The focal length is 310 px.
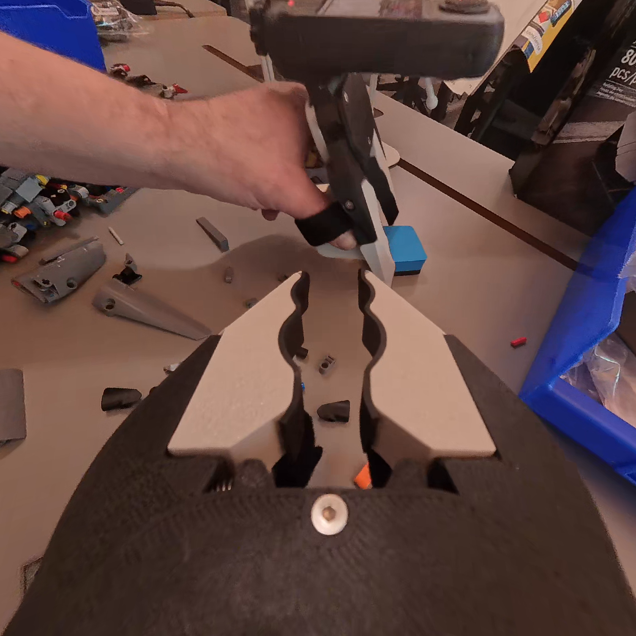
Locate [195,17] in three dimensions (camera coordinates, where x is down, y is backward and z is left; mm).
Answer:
(-667, -655, 269)

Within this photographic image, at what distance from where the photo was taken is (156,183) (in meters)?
0.20

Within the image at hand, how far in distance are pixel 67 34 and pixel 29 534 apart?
0.47 metres

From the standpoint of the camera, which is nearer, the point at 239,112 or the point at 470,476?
the point at 470,476

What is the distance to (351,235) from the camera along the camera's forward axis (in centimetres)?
21.9

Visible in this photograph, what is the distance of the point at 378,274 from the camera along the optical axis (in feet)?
0.82

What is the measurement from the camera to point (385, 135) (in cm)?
45.1

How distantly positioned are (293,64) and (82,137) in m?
0.12

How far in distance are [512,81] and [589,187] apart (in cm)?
96.8

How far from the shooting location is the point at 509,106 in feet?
3.27

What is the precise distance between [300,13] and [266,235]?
180 millimetres

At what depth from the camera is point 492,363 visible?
0.817ft

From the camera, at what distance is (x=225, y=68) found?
0.53 metres

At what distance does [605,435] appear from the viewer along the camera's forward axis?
6.89 inches

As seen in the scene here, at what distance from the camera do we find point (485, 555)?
4.6 centimetres

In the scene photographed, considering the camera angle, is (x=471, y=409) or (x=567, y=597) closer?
(x=567, y=597)

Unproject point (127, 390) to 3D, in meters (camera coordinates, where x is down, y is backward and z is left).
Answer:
(0.045, -0.207, 0.122)

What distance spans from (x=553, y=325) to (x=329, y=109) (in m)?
0.25

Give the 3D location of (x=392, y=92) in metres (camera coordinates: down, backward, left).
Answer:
(-1.673, -2.138, -0.551)

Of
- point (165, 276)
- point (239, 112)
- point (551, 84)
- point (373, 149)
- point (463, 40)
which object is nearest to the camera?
point (463, 40)

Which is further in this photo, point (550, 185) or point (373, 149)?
point (550, 185)

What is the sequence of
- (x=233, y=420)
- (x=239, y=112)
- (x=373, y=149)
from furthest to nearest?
(x=373, y=149) > (x=239, y=112) > (x=233, y=420)

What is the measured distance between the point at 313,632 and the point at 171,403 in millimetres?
52
